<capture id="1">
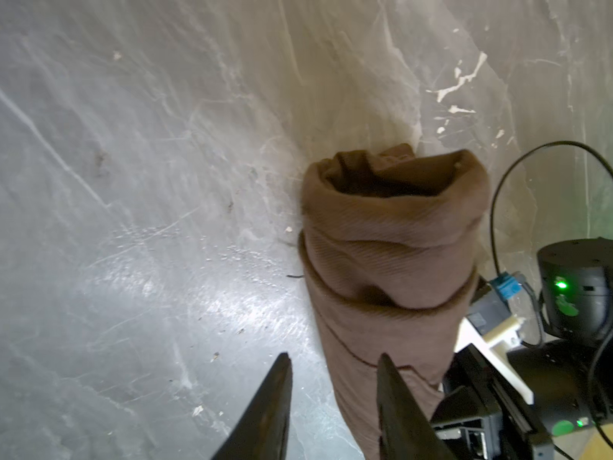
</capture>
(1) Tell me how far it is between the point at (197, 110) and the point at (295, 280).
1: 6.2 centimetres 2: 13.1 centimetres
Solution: 2
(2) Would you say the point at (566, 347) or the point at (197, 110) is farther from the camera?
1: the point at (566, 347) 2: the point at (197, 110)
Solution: 1
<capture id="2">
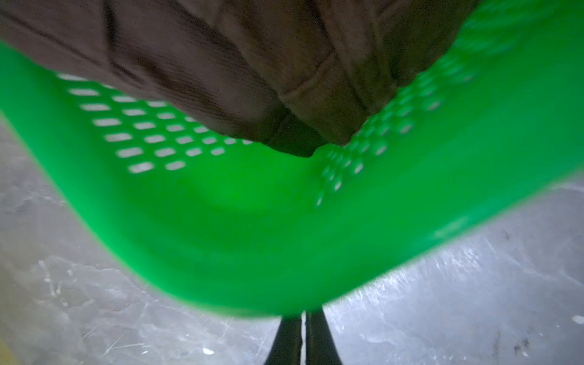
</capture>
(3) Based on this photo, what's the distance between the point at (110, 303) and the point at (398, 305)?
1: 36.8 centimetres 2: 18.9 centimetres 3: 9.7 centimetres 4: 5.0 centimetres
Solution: 1
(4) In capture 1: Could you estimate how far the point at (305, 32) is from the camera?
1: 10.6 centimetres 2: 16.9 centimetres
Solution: 2
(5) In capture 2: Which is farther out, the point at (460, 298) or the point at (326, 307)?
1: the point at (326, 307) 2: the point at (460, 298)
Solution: 1
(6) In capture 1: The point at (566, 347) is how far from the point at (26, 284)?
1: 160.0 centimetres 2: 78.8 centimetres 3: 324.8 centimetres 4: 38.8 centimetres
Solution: 4
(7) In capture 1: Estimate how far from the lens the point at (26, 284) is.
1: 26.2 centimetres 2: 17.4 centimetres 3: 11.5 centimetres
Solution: 2
